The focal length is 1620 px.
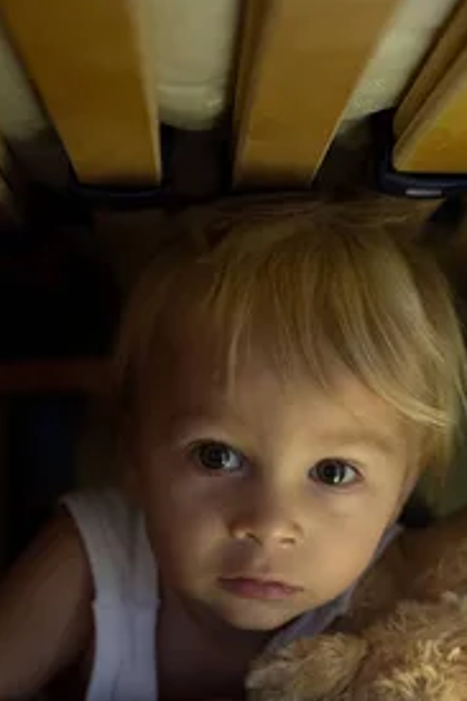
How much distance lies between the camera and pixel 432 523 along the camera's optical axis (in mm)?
1187

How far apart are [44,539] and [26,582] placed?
0.13 ft

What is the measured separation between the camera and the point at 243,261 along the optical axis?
98 centimetres

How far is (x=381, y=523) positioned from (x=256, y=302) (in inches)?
6.2

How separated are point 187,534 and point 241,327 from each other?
127mm

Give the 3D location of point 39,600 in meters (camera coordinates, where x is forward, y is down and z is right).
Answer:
(1.04, 0.16, -0.12)

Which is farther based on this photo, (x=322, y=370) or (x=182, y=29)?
(x=322, y=370)

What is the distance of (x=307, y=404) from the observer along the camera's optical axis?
37.4 inches

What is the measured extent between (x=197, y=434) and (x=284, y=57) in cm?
32

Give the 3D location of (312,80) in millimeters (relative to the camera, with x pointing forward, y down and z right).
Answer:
(720, -120, 35)

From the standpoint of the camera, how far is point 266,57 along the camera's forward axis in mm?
688

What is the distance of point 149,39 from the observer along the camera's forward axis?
0.70 meters

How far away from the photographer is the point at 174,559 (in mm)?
976

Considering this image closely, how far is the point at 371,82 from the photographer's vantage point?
80 cm

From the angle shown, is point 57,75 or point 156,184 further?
point 156,184

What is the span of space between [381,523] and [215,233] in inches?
8.1

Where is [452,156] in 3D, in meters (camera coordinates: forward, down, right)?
(0.88, -0.11, 0.12)

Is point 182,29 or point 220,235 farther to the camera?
point 220,235

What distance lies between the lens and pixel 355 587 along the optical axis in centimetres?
105

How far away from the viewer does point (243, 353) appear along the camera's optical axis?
0.96 m

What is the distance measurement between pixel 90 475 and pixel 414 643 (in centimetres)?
78
